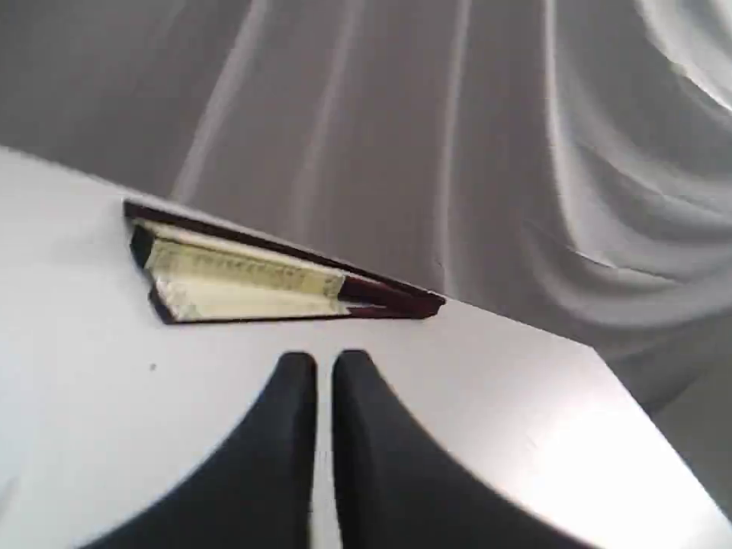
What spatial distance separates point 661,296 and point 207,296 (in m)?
2.053

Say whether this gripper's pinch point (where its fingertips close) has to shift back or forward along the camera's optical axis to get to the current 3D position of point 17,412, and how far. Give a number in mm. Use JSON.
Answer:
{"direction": "forward", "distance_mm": 194}

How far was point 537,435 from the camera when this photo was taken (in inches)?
26.70

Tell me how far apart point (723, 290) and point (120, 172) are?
205.1cm

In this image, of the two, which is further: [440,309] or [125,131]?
[125,131]

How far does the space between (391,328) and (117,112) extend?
820mm

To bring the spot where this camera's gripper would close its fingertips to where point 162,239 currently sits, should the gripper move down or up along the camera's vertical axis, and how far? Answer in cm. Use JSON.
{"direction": "up", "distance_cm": 5.1}

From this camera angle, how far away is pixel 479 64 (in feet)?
5.099

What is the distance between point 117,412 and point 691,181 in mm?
2045

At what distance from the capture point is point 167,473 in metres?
0.379

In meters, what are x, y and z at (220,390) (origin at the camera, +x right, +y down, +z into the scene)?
(-0.098, 0.078, 0.462)

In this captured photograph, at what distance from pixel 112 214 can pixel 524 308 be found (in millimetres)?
1621

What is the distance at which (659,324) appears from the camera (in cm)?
234.2

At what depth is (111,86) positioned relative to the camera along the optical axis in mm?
1209

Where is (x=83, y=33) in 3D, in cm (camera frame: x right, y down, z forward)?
(-48.5, -41.5, 113.7)

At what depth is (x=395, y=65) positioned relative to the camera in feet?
4.791

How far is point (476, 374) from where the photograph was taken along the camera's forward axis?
708mm

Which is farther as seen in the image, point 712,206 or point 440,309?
point 712,206

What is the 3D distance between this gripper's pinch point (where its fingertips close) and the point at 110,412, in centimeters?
30.8

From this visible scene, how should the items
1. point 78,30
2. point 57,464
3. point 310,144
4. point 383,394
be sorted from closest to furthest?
point 383,394 < point 57,464 < point 78,30 < point 310,144

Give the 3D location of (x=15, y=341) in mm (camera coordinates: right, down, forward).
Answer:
(-205, 39, 395)

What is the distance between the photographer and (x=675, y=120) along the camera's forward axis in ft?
6.281

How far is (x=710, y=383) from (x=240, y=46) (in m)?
1.887

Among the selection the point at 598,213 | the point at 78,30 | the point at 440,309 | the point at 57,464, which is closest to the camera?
the point at 57,464

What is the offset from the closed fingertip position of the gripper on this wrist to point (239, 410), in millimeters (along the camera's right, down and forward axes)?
(-77, 68, 333)

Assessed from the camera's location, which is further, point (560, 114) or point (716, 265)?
point (716, 265)

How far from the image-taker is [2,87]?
44.23 inches
